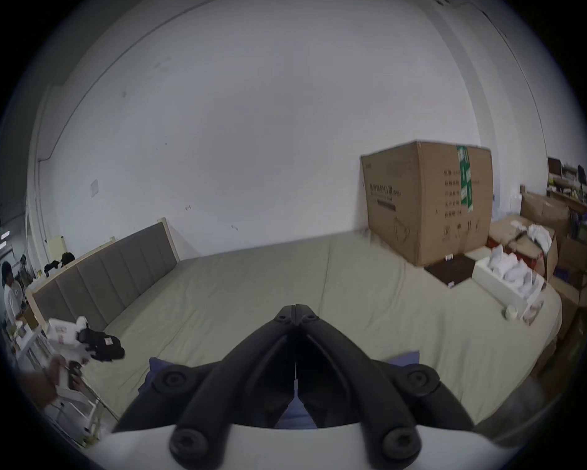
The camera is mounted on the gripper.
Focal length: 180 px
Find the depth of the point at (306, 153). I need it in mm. 1040 mm
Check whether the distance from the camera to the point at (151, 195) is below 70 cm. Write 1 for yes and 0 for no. 0
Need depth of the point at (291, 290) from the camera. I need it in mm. 644 mm
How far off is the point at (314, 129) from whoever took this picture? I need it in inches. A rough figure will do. 39 in
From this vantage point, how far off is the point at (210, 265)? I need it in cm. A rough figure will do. 105 cm
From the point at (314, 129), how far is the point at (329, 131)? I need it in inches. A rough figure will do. 4 in
